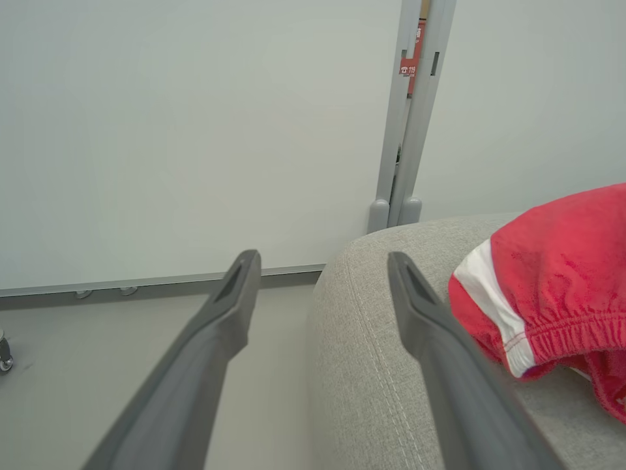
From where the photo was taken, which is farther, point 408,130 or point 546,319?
point 408,130

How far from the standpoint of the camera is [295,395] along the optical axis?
1.799 ft

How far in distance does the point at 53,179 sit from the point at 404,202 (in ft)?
2.071

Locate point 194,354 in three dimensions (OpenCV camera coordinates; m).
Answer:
(-0.026, 0.026, 0.071)

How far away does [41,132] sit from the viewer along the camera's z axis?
1.575 feet

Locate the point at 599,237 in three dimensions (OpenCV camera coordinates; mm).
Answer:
(163, 2, 177)

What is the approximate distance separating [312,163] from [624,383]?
491 millimetres

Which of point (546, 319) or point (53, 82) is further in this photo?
point (53, 82)

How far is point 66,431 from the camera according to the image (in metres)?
0.494

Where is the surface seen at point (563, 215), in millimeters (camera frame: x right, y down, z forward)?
(161, -13, 202)

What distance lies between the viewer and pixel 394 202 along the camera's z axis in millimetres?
647

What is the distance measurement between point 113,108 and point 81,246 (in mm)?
285

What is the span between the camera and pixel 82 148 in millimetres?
503

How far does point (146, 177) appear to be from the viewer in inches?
21.54

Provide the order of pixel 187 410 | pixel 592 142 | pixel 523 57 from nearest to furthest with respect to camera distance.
pixel 187 410 < pixel 523 57 < pixel 592 142

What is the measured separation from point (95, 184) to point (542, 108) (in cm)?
80.2

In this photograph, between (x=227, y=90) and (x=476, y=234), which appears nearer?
(x=476, y=234)

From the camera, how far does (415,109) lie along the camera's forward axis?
55.2 cm

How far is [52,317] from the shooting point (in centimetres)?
67.7

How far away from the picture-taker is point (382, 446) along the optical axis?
21.2cm

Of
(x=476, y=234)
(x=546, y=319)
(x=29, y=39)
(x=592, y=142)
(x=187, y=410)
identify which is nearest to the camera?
(x=187, y=410)

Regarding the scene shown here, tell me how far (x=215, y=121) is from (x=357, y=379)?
436 millimetres

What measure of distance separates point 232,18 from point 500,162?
54.2cm
